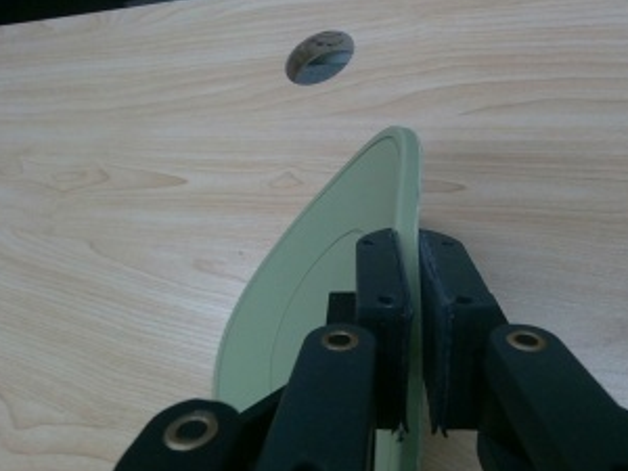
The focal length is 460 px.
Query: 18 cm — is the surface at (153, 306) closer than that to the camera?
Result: No
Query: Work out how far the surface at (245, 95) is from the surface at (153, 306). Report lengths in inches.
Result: Around 6.0 in
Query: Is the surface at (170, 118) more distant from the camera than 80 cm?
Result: No
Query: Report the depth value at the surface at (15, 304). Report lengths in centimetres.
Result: Around 31.2 cm
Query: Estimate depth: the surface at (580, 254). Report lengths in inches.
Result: Around 7.1 in
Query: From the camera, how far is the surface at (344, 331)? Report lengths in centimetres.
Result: Around 7.5 cm
